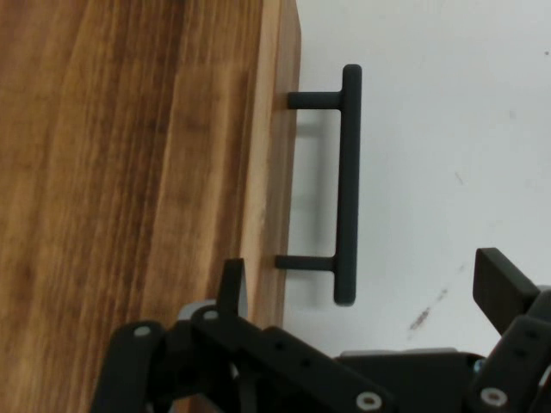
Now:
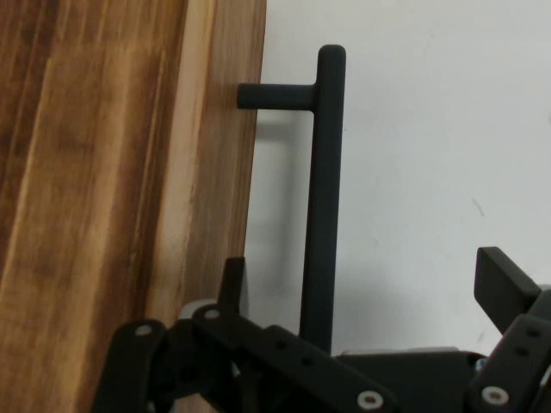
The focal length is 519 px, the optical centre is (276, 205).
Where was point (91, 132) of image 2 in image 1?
[207, 119]
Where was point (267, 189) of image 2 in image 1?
[304, 171]
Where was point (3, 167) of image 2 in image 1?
[152, 141]
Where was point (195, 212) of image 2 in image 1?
[269, 170]
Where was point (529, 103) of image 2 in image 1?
[494, 105]
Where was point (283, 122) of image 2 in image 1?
[315, 122]
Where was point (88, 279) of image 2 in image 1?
[211, 205]
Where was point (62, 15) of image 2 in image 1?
[183, 48]
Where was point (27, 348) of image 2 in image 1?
[176, 246]
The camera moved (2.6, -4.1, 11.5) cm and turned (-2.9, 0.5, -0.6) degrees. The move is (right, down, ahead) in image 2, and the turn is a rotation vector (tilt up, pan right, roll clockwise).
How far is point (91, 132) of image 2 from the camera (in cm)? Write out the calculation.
Same point in image 1: (207, 119)
Lens distortion: small
With the camera's turn undone = (207, 119) rotated by (2.9, -0.5, 0.6) degrees = (203, 91)
Disparity in x = 203 - 91 = 112 px
Pixels from centre = 203 - 276 = -73 px
Depth = (focal length * move right - pixels from centre * move ahead) / disparity = (519 * 2.6 - (-73) * 11.5) / 112 = (1349.4 - (-839.5)) / 112 = 2188.9 / 112 = 19.5 cm
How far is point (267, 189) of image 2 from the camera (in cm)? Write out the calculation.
Same point in image 1: (304, 171)
Lens distortion: small
With the camera's turn undone = (304, 171) rotated by (2.9, -0.5, 0.6) degrees = (300, 145)
Disparity in y = 145 - 189 = -44 px
Pixels from centre = 145 - 205 = -60 px
Depth = (focal length * move down - pixels from centre * move ahead) / disparity = (519 * (-4.1) - (-60) * 11.5) / (-44) = (-2127.9 - (-690)) / (-44) = -1437.9 / (-44) = 32.7 cm
